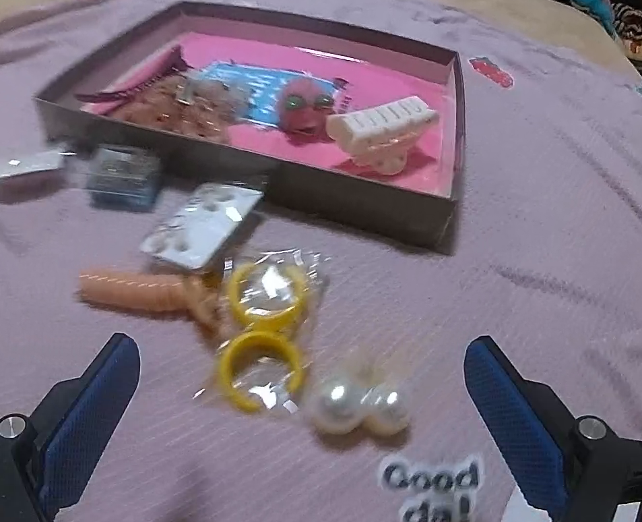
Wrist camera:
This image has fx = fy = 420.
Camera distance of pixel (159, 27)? 0.354 meters
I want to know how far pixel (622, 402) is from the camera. 0.181 meters
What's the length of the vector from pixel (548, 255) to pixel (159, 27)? 0.409 meters
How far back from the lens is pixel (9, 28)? 0.346 meters
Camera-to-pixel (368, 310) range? 0.207 meters
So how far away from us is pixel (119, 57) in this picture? 0.315 meters
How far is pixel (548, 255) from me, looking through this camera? 0.240 meters
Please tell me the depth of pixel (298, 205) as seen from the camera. 0.239 meters
